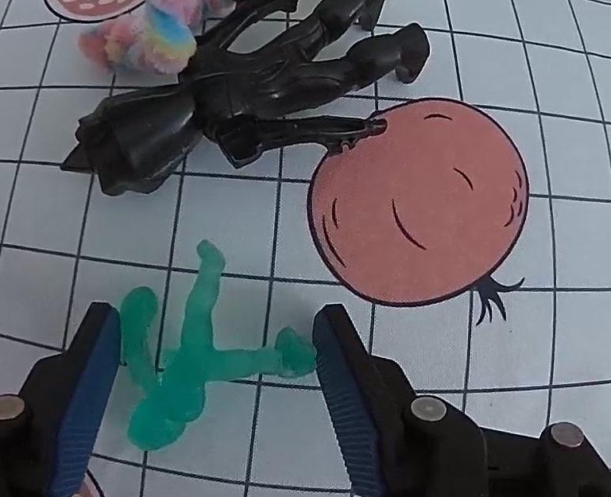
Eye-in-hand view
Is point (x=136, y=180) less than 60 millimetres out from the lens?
no
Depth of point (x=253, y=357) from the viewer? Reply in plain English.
I'd estimate 126 millimetres.
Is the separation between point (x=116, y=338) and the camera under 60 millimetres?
no
